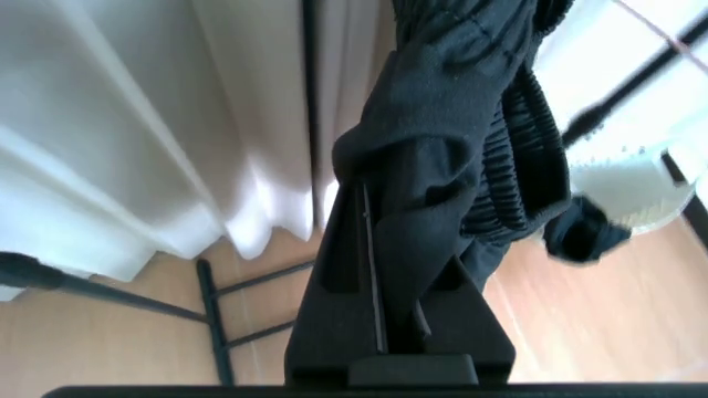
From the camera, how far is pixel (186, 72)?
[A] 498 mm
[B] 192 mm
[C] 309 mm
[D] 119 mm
[A] 498 mm
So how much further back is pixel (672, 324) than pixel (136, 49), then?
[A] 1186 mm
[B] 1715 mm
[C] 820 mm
[C] 820 mm
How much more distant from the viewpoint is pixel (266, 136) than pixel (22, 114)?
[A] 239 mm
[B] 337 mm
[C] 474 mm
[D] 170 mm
[A] 239 mm
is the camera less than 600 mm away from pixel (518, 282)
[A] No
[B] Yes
[A] No
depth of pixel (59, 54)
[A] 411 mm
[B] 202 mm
[A] 411 mm
